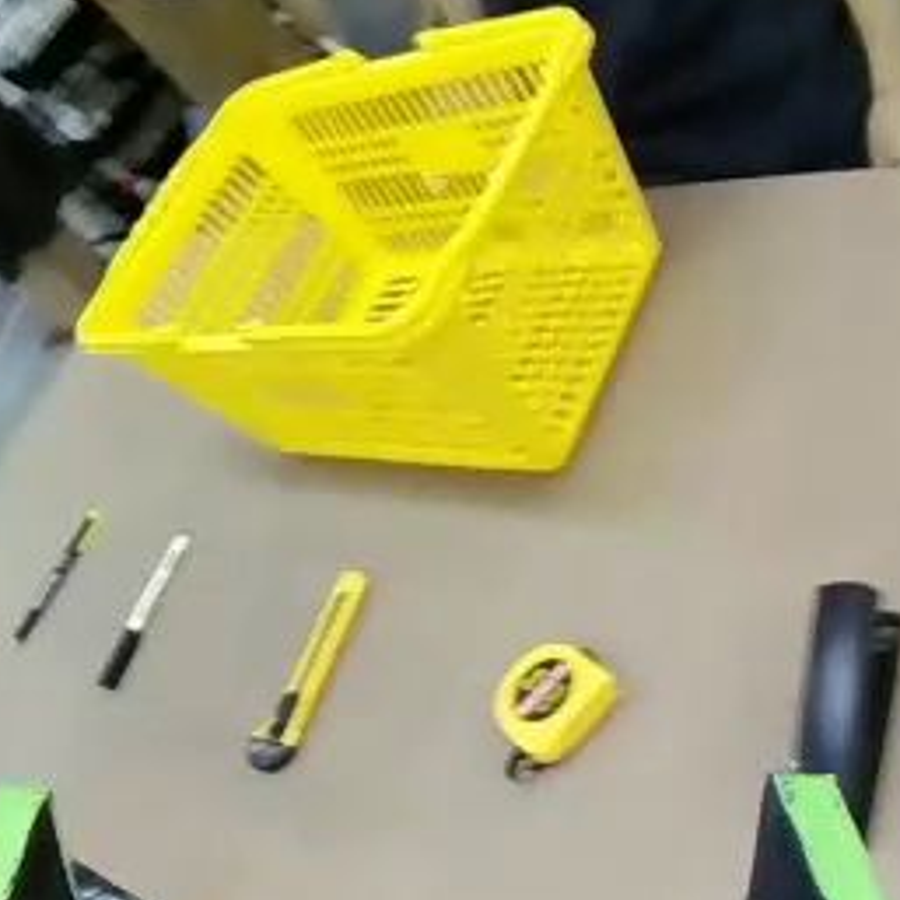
Quick one: is the round yellow tape measure under 15 centimeters wide? -> Yes
I'm wondering how far the yellow basket at column 404, row 197 is from the round yellow tape measure at column 551, row 698. Tell me briefly. -> Somewhere around 44.9 centimeters.
